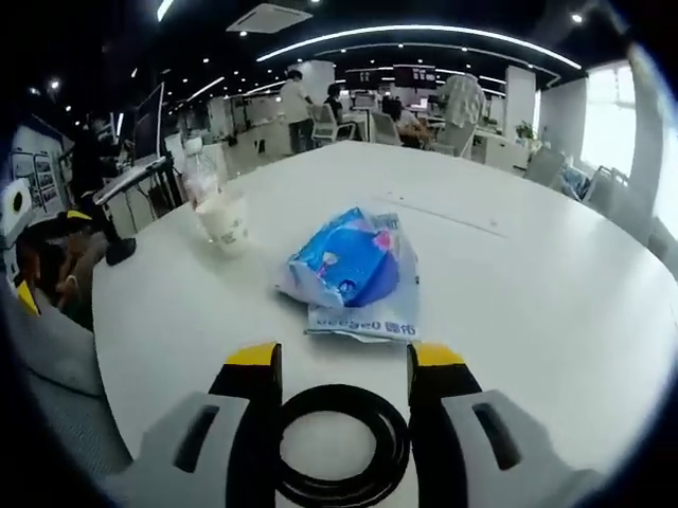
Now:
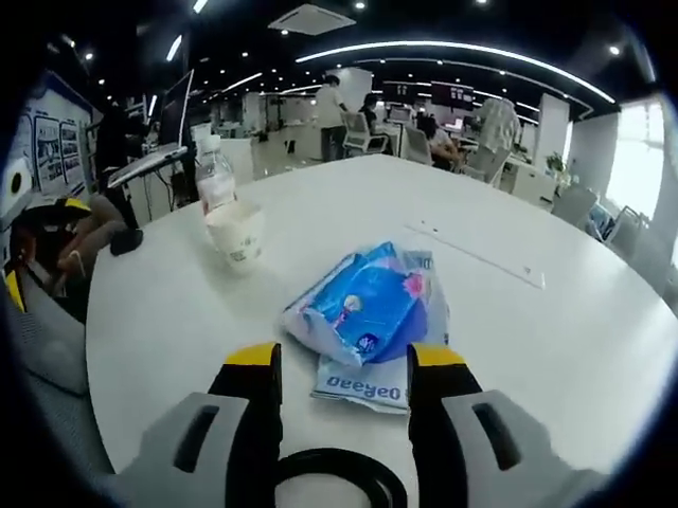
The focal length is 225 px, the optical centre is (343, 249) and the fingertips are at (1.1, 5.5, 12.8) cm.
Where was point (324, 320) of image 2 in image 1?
[308, 270]
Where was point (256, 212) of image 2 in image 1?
[240, 197]
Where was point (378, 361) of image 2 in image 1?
[359, 304]
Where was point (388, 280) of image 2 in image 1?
[359, 238]
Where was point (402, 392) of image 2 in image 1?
[382, 324]
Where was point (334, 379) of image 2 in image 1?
[322, 320]
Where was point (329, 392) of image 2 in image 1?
[320, 329]
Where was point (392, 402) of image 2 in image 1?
[374, 332]
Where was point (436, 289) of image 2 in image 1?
[405, 244]
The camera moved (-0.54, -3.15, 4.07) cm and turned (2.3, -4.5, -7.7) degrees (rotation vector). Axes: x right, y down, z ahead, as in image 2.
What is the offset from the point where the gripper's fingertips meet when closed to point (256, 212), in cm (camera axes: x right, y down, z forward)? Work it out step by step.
Match in image 1: (240, 197)
Lens distortion: too large to triangulate
Estimated depth ~ 26.0 cm
Right of the camera ~ -10.7 cm
Down from the camera ~ -4.7 cm
Offset = (right, down, depth) - fingertips = (-10.7, -4.7, 26.0) - (1.1, 5.5, 12.8) = (-11.8, -10.2, 13.2) cm
Between the fingers? no
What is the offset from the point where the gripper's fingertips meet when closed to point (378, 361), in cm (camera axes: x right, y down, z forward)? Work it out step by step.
Match in image 1: (359, 304)
Lens distortion: too large to triangulate
Estimated depth ~ 17.7 cm
Right of the camera ~ 3.1 cm
Down from the camera ~ 9.8 cm
Offset = (right, down, depth) - fingertips = (3.1, 9.8, 17.7) - (1.1, 5.5, 12.8) = (2.0, 4.3, 4.9) cm
Between the fingers? no
